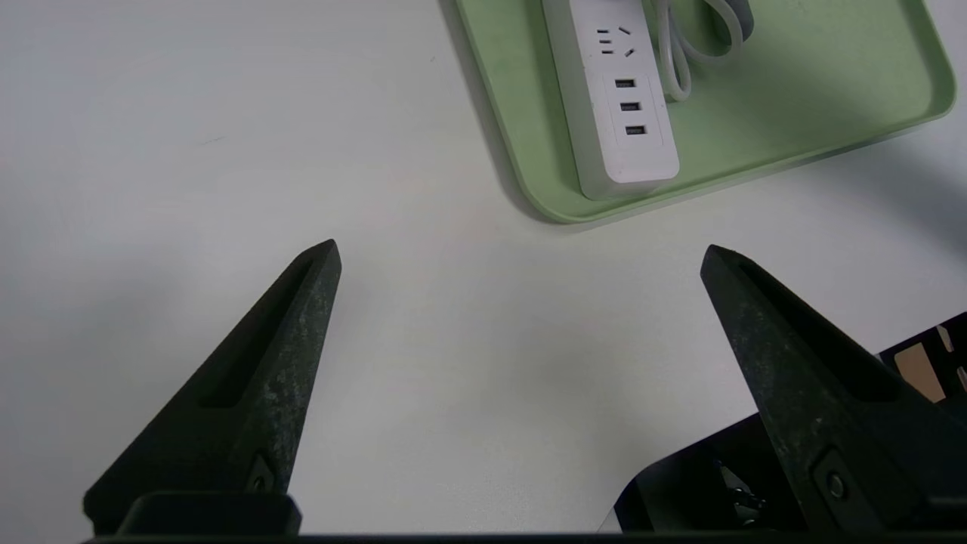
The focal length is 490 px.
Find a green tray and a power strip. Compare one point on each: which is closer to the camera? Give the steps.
Green tray: at (837, 78), depth ≈ 36.0 cm
Power strip: at (619, 125), depth ≈ 26.6 cm
Compare the depths: 26.6 < 36.0
Closer: power strip
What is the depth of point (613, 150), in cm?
26.3
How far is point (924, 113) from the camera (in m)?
0.378
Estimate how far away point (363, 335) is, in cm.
24.6
